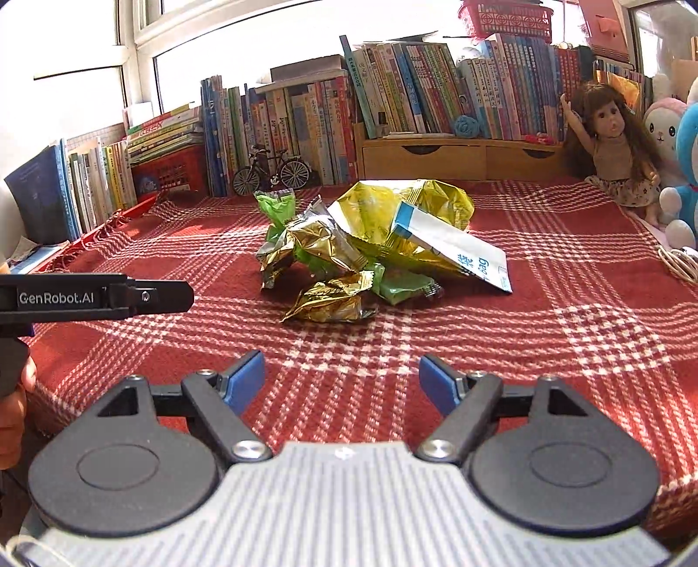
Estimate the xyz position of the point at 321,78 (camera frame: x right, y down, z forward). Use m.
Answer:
(-0.052, -0.425, 0.596)

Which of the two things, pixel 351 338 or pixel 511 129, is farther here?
pixel 511 129

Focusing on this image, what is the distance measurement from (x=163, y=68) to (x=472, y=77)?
989 millimetres

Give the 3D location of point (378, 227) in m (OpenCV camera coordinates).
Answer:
(0.029, -0.047, 0.295)

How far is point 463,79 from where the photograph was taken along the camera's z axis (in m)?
0.553

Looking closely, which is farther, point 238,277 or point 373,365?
point 238,277

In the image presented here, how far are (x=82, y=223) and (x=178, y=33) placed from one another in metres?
0.697

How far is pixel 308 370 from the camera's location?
0.212m

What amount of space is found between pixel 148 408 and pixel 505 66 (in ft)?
2.394

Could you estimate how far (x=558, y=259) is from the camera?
0.969 ft

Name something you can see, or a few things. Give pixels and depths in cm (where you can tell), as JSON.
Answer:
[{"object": "doll", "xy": [620, 144]}, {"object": "bigger yellow bag", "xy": [369, 212], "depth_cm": 30.1}]

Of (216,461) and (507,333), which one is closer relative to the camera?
(216,461)

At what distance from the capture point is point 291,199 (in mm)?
330

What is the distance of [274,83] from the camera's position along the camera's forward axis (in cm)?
61.4

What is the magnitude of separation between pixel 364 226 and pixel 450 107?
488mm

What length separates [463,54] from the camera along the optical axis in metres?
0.533

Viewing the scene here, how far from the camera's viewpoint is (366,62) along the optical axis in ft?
1.936

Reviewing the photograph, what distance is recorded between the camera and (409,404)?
0.173m
